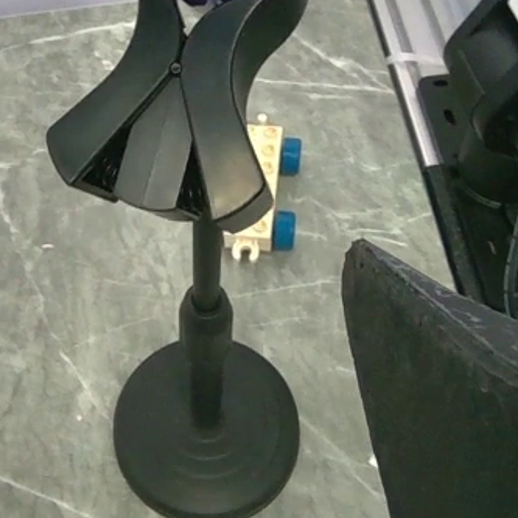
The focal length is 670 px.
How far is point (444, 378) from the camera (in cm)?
9.2
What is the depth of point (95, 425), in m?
0.418
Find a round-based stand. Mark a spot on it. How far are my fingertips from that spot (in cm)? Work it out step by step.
Where the fingertips would meet: pixel (151, 251), depth ~ 14.9 cm
Round-based stand: pixel (206, 472), depth ~ 38.1 cm
Forward = object depth - fingertip depth = 38.1 - 14.9 = 23.2 cm
Right of the fingertips ~ 2.2 cm
Down from the fingertips ~ 15.3 cm
Distance = sqrt(forward**2 + right**2 + down**2) = sqrt(23.2**2 + 2.2**2 + 15.3**2) = 27.9 cm
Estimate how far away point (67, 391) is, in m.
0.433
